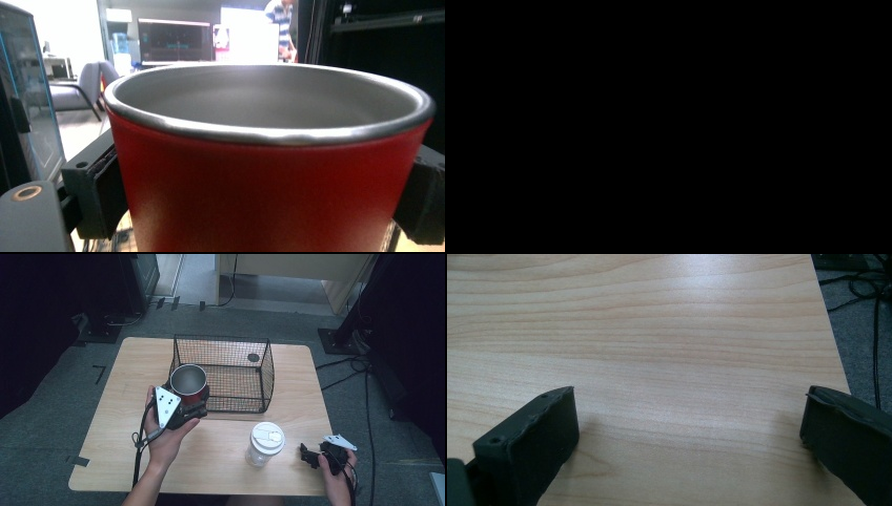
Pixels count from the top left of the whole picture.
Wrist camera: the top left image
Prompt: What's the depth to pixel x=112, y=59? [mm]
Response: Approx. 3874 millimetres

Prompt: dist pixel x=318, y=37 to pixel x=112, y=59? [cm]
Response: Approx. 355.7 centimetres

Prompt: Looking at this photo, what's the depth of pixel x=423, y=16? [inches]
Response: Approx. 35.8 inches

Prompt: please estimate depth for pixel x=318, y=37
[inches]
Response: Approx. 54.1 inches

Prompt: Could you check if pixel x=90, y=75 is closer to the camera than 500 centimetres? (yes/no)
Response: Yes

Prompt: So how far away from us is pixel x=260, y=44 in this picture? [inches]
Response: Approx. 80.0 inches

